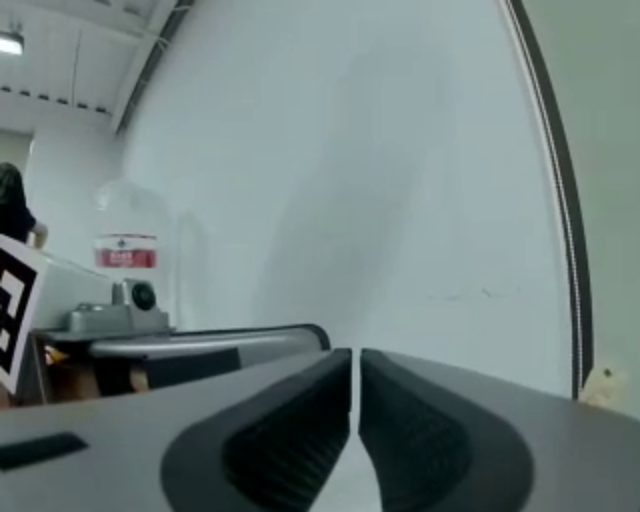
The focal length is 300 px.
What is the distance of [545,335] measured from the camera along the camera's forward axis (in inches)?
10.25

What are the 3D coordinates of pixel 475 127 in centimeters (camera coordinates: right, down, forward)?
(18.2, -14.8, 30.2)

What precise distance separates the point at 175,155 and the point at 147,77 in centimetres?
182.0

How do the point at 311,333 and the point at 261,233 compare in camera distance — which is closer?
the point at 311,333

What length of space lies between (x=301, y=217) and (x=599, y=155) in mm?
463

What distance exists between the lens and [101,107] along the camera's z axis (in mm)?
2862

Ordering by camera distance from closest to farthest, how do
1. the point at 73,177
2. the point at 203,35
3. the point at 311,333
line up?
the point at 311,333
the point at 203,35
the point at 73,177

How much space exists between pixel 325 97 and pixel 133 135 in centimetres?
276.5

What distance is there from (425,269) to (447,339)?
89 millimetres

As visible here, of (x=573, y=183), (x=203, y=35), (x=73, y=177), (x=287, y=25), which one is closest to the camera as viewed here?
(x=573, y=183)

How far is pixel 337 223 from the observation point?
0.476 m

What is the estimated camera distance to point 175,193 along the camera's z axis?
45.74 inches

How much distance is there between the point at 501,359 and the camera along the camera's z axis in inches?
11.54

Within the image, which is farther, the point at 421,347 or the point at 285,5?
the point at 285,5

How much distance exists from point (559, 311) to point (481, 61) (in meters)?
0.303

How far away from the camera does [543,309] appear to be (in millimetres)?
261

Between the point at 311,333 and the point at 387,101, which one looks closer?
the point at 311,333

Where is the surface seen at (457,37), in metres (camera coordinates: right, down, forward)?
(0.178, -0.285, 0.305)

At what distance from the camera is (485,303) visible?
30.7cm

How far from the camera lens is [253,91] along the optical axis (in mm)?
705

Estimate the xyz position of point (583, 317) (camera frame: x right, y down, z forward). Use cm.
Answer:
(27.8, 7.7, 25.7)

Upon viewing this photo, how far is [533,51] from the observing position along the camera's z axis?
0.273m

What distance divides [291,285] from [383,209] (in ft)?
0.797
